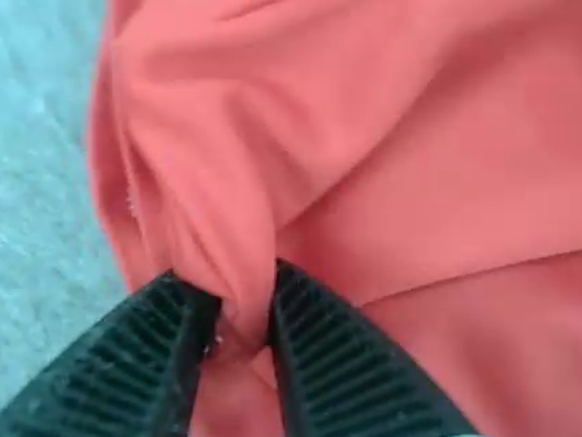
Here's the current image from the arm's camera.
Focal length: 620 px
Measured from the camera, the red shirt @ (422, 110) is 6.3 inches away.
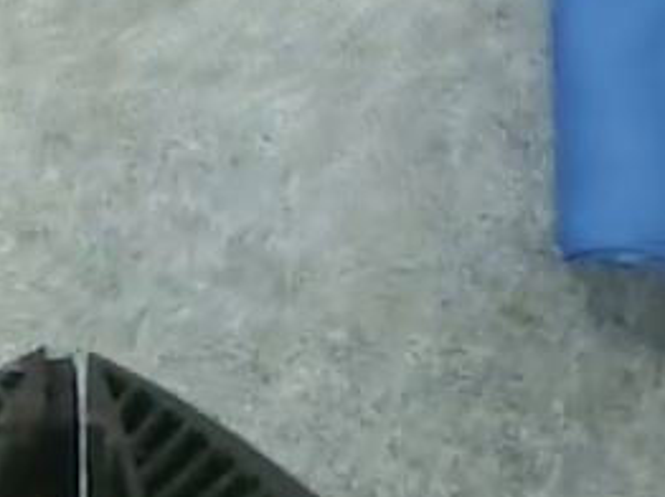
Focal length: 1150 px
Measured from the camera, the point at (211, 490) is 4.3 inches away.
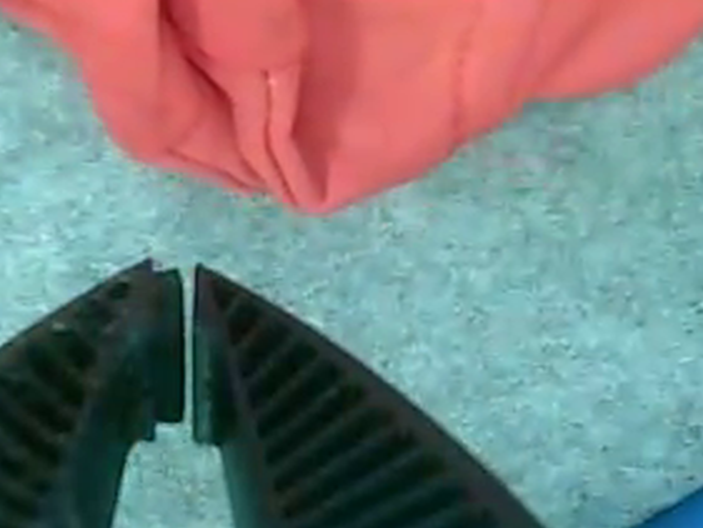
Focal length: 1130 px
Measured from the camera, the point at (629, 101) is 6.9 inches away.
